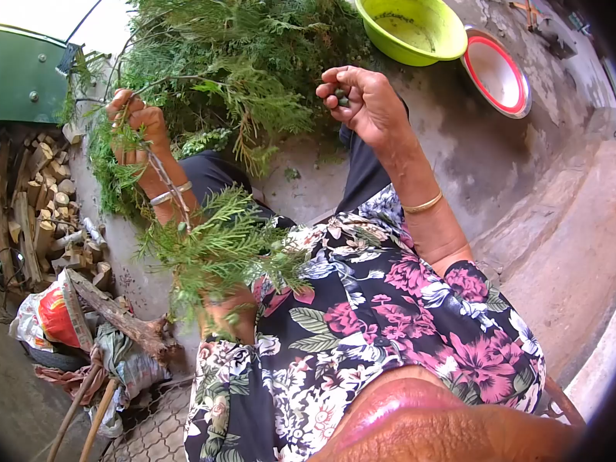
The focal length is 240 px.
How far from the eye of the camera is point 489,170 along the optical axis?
2.530 ft

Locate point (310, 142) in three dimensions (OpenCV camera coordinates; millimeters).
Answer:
(12, -322, 828)

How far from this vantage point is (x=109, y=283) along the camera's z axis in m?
0.983

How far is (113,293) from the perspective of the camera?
1.006m

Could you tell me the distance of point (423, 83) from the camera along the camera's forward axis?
73.8 cm

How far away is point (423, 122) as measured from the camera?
30.84 inches

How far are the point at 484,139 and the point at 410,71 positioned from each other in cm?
42.5

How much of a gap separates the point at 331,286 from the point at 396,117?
0.649 ft

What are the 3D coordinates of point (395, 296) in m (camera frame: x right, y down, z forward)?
(0.090, 0.067, 0.224)

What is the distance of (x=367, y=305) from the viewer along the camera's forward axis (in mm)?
222

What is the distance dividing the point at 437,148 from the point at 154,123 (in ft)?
3.039

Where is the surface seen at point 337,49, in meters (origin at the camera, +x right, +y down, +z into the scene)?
(0.131, -0.679, 0.696)

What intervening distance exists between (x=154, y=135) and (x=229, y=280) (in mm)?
176

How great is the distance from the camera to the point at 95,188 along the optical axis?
941mm

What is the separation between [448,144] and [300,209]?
0.660 m

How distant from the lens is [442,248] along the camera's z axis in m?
0.292

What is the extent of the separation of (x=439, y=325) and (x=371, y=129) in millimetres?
222

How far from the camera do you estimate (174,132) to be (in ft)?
2.384
